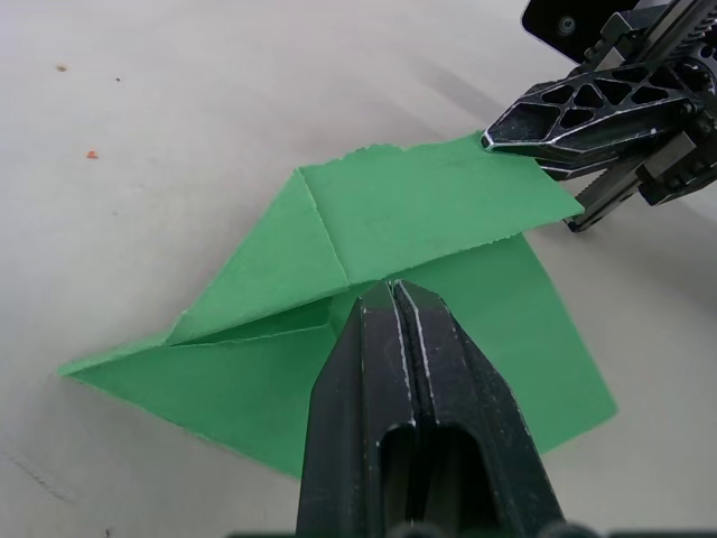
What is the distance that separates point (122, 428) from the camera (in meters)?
0.11

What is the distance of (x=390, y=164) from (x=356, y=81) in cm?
12.4

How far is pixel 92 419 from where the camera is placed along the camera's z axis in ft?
0.36

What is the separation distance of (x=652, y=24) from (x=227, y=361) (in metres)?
0.19

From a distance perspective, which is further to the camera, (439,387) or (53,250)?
(53,250)

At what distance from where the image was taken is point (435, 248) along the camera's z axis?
11.9 centimetres

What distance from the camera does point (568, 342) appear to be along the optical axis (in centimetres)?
15.8

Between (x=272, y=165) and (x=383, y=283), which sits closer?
(x=383, y=283)

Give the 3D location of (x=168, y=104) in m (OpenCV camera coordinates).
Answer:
(-0.083, -0.071, 0.190)

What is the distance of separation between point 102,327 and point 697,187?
20.6cm

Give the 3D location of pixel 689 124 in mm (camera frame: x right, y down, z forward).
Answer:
(113, -48, 148)

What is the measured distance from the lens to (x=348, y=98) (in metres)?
0.23

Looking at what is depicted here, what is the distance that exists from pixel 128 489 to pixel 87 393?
27 mm

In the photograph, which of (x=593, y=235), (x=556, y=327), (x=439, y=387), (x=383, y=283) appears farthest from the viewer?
(x=593, y=235)

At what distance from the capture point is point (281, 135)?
0.20 meters

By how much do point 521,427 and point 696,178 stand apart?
143 mm

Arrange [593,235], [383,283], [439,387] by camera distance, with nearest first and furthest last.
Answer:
[439,387], [383,283], [593,235]

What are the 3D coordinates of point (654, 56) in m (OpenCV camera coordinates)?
(0.106, -0.076, 0.156)

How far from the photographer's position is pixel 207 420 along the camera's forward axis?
0.374ft

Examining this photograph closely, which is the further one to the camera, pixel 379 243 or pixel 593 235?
pixel 593 235

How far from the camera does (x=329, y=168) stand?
13.7 centimetres

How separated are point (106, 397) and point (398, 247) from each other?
8.6 cm

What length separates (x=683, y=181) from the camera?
0.509 feet
